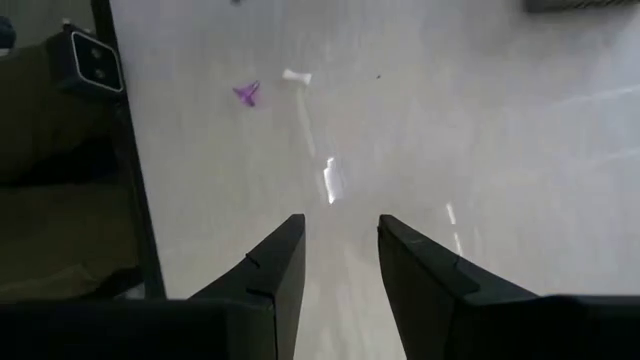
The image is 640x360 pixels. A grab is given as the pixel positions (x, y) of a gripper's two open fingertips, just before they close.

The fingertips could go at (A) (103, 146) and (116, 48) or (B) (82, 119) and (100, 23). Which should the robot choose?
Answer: B

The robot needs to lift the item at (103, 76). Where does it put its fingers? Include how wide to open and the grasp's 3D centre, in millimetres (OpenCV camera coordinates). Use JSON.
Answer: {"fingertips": [[82, 111], [110, 33]], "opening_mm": 72, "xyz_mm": [-192, -91, 280]}

